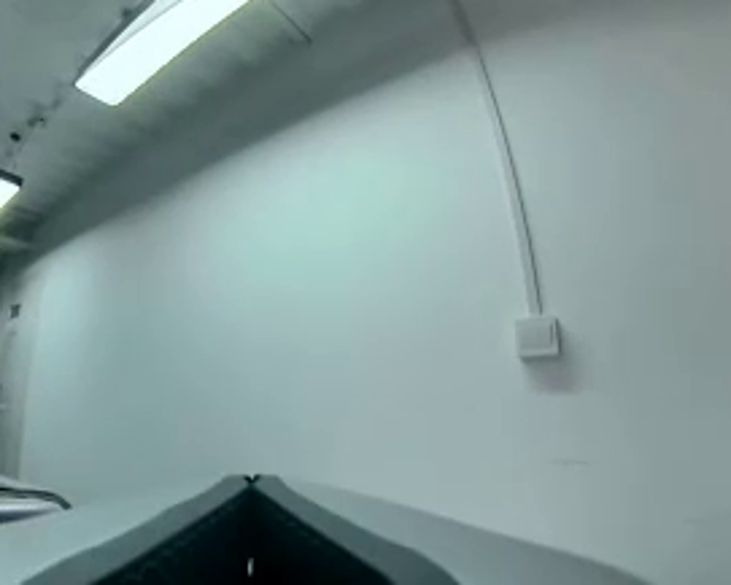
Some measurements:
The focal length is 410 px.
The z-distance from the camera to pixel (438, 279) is 1.1 m.
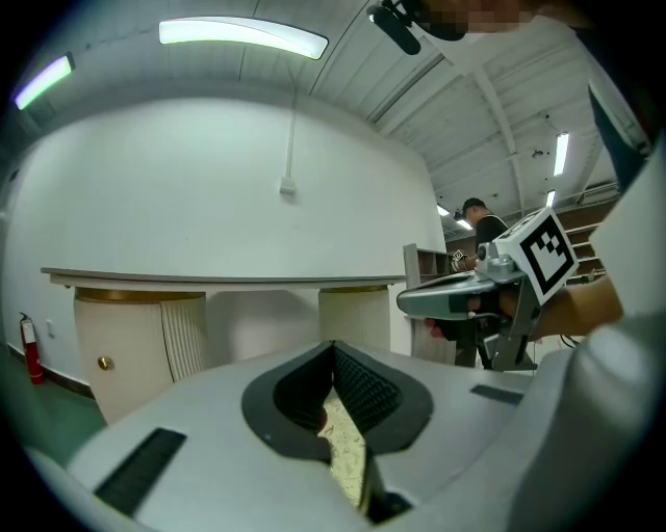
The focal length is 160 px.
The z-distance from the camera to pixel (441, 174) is 2.3 m.
